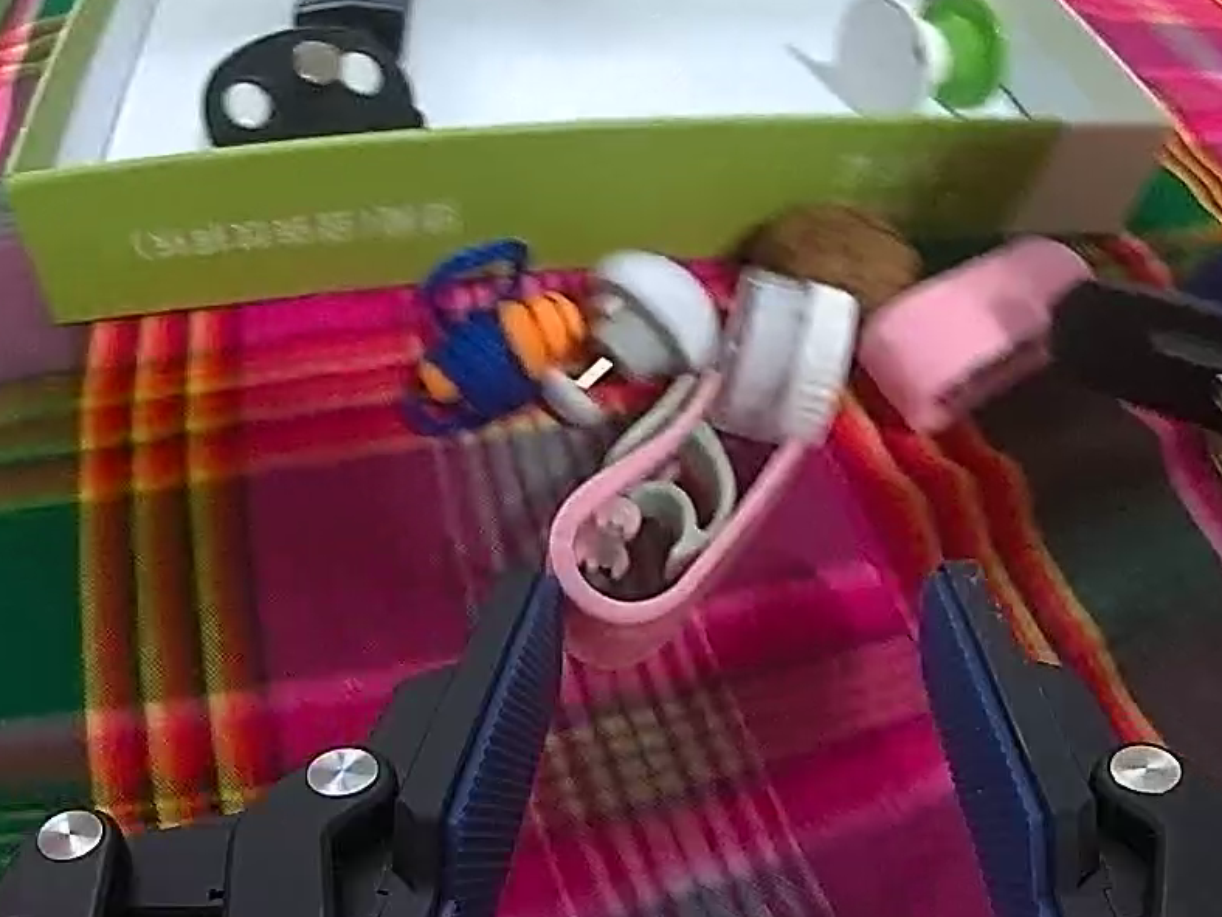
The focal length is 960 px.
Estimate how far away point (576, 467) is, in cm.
15.1
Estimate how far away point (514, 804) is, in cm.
8.7
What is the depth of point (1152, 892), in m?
0.060
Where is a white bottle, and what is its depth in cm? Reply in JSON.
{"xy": [783, 352], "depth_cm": 14.1}
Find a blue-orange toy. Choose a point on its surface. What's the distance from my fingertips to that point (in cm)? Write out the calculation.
Where the fingertips would meet: at (736, 591), depth: about 13.1 cm
Blue-orange toy: at (493, 345), depth: about 14.2 cm
Ahead = object depth - fingertip depth = 14.2 - 13.1 = 1.1 cm
Right of the fingertips: about -3.7 cm
Down from the fingertips: about -3.4 cm
Straight-line distance = sqrt(ahead^2 + right^2 + down^2) = sqrt(1.1^2 + (-3.7)^2 + (-3.4)^2) = 5.1 cm
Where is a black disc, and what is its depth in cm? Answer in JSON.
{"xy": [307, 89], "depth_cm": 17.0}
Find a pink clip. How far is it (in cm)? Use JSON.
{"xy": [974, 321], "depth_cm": 16.1}
